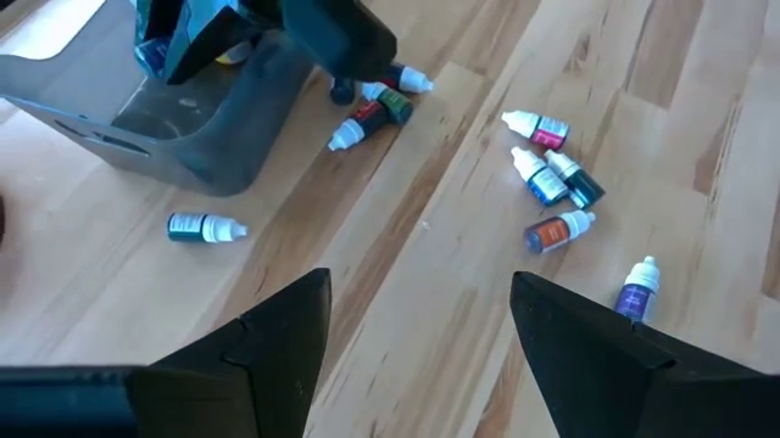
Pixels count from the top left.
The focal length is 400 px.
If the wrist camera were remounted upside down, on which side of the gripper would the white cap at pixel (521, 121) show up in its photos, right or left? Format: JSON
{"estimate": "left"}
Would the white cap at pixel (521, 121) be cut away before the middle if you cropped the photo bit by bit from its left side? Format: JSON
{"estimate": "no"}
